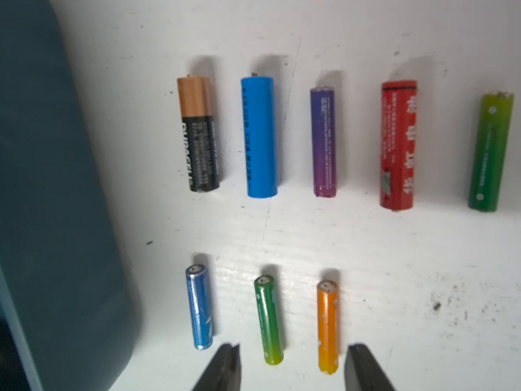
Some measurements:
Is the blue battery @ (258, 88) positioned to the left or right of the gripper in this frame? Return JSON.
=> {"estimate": "left"}
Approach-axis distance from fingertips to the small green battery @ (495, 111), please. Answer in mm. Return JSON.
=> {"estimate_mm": 52}
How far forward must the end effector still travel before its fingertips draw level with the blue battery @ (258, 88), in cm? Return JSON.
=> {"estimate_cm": 6.9}
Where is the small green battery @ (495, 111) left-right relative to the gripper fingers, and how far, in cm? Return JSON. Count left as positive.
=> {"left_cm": -7.7}
